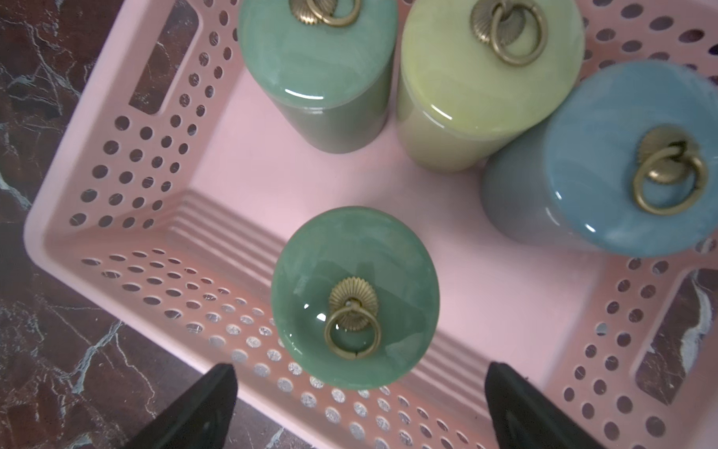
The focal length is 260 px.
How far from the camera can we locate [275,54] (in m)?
0.12

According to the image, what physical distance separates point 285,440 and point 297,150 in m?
0.22

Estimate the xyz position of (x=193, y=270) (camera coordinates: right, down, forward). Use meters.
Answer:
(-0.126, 0.032, 0.202)

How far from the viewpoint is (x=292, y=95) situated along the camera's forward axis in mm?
129

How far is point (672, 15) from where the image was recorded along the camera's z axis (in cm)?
12.6

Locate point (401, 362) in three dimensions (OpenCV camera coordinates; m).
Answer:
(0.019, 0.057, 0.118)

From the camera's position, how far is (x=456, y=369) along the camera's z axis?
0.657 ft

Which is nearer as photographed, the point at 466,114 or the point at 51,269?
the point at 466,114

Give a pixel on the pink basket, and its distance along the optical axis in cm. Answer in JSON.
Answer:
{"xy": [110, 164], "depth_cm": 16.0}

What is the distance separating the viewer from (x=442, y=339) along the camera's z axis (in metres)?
0.20

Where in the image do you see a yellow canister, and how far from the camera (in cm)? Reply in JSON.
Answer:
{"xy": [478, 82], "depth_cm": 11.3}

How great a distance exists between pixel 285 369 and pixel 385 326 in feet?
0.26

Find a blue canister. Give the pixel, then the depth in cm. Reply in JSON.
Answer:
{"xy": [642, 164], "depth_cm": 10.2}

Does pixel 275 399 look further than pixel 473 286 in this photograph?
No

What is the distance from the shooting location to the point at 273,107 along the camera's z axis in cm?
21.7

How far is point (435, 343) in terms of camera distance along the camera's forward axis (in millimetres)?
202

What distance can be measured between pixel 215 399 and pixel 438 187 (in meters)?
0.18

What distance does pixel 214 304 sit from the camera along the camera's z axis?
176 mm

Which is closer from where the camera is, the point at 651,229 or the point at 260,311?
the point at 651,229

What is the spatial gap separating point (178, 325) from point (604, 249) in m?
0.21
